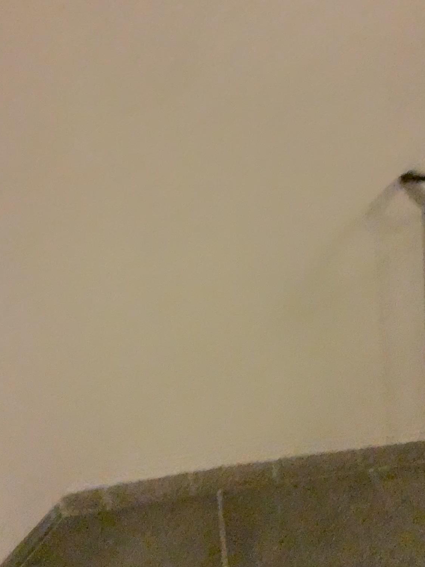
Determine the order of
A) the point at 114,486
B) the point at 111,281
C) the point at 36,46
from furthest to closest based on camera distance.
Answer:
1. the point at 114,486
2. the point at 111,281
3. the point at 36,46

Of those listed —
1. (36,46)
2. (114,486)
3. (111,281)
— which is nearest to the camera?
(36,46)

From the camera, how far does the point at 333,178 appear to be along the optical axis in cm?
189

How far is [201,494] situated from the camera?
6.85ft

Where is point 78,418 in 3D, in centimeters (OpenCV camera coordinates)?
(-47, 47, 209)

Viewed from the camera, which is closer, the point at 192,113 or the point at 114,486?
the point at 192,113

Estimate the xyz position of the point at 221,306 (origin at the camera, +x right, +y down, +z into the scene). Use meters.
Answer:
(0.03, 0.08, 2.00)

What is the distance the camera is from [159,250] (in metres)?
1.93

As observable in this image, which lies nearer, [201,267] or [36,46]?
[36,46]

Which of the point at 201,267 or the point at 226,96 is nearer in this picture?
the point at 226,96

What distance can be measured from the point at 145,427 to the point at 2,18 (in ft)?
4.53

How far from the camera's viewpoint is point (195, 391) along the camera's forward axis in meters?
2.08

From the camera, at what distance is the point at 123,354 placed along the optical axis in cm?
203

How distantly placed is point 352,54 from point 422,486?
1396 mm

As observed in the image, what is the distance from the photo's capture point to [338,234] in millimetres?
1940

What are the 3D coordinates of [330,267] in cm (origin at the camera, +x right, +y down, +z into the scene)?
(39, -5, 197)

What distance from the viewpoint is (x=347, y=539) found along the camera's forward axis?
1.78m

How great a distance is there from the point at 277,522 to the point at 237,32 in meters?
1.51

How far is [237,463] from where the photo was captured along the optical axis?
7.10 feet

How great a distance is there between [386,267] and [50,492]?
1376 millimetres

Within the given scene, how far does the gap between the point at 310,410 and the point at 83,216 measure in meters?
1.03

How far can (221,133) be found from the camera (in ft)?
6.04

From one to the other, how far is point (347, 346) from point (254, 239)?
0.50 metres
